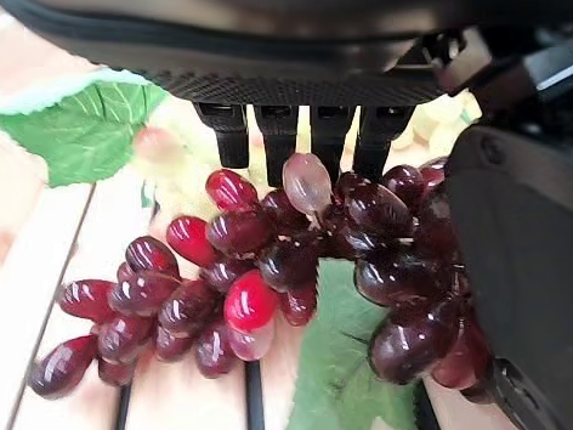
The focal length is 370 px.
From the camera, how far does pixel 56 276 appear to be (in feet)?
0.81

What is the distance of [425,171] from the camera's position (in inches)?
5.58

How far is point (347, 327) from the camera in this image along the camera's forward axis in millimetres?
115

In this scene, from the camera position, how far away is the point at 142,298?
151 mm

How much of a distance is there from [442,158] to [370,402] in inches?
4.47

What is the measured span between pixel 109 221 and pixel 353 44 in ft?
0.82

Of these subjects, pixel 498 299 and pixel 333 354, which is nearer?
pixel 498 299

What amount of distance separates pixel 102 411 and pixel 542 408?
0.583 feet

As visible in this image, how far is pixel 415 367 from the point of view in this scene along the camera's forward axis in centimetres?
9.4

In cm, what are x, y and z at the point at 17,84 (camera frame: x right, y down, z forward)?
(-21.5, -10.4, 29.9)

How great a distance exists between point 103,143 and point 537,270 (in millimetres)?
173

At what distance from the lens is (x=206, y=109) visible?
0.11m

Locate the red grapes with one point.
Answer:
(253,277)

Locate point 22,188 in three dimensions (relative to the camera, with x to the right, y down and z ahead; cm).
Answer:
(-22.5, -2.2, 31.9)

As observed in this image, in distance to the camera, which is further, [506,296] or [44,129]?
[44,129]

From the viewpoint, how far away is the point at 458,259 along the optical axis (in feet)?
0.35

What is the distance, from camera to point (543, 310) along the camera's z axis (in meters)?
0.06

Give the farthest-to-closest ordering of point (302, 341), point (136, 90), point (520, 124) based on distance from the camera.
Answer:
point (136, 90) > point (302, 341) > point (520, 124)
